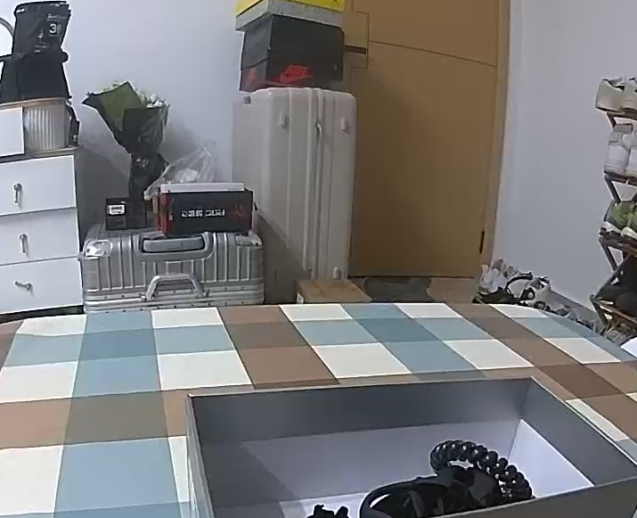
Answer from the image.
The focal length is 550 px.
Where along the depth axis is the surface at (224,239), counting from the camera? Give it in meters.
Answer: 1.39 meters.
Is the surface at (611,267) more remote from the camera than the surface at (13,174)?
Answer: Yes.
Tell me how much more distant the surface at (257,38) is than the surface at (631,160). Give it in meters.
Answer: 0.31 meters.
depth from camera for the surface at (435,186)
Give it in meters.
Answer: 2.36 meters.
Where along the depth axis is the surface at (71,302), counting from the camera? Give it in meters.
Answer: 1.54 meters.
